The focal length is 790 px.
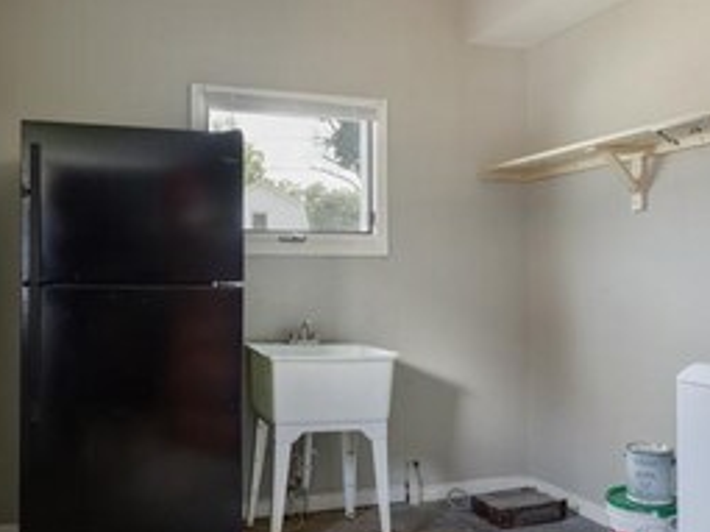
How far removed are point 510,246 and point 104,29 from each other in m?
2.12

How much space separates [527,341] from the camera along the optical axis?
3.92 meters

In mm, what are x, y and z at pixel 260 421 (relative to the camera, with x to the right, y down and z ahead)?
(-397, 650, 3252)

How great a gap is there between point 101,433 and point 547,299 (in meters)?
2.18

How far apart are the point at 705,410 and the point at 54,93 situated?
2.65m

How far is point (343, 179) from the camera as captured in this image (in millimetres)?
3668

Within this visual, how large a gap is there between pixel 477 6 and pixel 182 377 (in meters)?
2.23

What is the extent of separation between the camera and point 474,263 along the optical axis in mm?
3839

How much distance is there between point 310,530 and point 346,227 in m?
1.35

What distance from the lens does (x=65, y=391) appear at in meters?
2.51

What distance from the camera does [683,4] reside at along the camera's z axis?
2987mm

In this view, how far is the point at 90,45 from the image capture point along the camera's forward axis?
3.22 meters

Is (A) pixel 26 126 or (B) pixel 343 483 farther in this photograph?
(B) pixel 343 483

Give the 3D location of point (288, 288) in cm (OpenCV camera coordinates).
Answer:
(-30, 10, 351)

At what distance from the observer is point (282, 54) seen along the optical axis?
350cm

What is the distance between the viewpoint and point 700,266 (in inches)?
113

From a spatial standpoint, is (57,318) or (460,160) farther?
(460,160)

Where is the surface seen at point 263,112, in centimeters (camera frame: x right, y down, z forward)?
(-41, -68, 352)

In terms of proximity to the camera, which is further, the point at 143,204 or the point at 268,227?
the point at 268,227

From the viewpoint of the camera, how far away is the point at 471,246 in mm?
3836

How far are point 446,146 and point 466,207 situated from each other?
0.31 m
